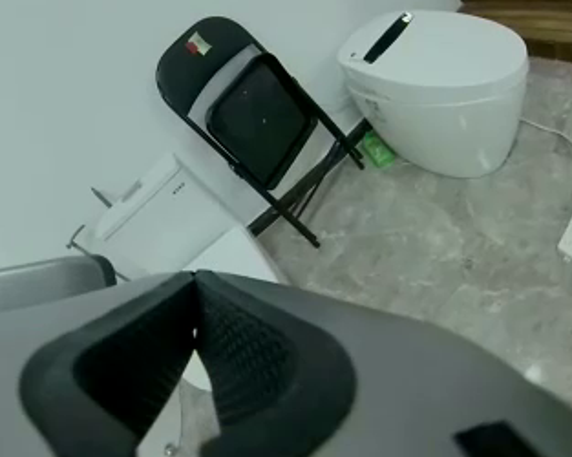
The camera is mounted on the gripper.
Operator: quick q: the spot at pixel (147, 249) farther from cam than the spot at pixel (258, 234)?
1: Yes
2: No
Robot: 2
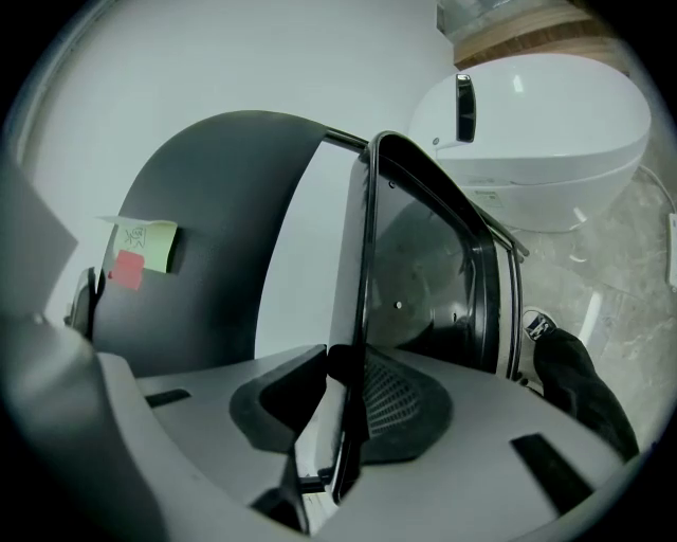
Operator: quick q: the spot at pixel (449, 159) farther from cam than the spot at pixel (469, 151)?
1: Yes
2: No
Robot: 1
